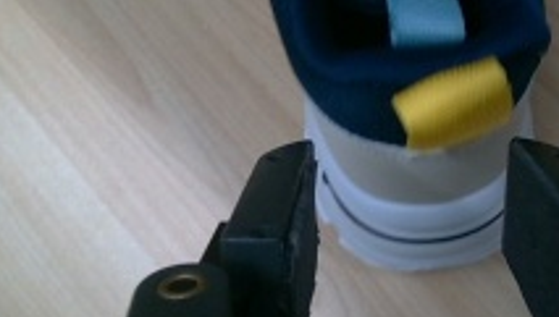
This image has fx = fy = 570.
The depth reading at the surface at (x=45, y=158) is 24.6 cm.
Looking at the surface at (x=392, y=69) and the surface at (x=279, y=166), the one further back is the surface at (x=392, y=69).
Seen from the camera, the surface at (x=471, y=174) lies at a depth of 15.4 cm.
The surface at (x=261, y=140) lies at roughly 22.7 cm from the camera.
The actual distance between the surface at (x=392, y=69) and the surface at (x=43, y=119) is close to 16.8 cm.
